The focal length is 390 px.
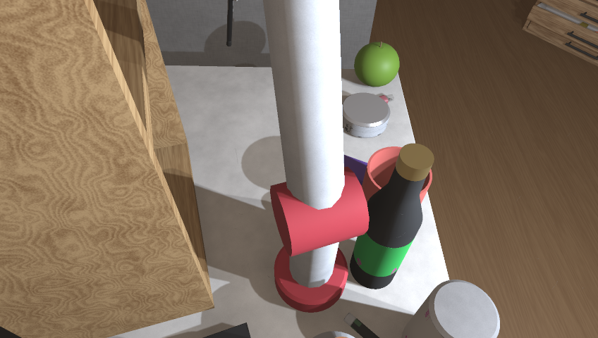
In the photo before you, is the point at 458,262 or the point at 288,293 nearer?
the point at 288,293

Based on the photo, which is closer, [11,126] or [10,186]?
[11,126]

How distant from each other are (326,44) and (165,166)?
0.404 metres

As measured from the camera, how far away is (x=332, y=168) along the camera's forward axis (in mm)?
331

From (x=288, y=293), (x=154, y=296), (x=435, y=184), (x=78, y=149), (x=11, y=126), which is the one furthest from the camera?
(x=435, y=184)

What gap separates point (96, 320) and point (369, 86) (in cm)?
58.2

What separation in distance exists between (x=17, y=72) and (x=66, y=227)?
138 millimetres

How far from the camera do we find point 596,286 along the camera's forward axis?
1189 millimetres

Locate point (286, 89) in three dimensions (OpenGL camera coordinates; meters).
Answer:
(-0.009, 0.060, -0.293)

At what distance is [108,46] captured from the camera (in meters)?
0.203

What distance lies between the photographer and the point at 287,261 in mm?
489

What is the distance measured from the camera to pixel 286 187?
361 mm

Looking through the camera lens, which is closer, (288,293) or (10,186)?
(10,186)

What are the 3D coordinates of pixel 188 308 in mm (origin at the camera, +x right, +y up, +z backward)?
(-131, -165, -464)

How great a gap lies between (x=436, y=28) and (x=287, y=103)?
6.608 ft

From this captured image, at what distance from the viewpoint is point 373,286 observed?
500 mm

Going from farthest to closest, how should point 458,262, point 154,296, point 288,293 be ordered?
point 458,262
point 288,293
point 154,296

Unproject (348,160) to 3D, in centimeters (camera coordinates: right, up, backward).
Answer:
(7.8, 1.4, -61.2)

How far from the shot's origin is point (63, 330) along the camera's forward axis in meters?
0.415

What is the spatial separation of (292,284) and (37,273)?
10.25 inches

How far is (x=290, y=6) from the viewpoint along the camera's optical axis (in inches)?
10.13

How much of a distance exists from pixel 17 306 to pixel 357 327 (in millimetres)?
347

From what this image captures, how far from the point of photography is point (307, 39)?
0.268 m
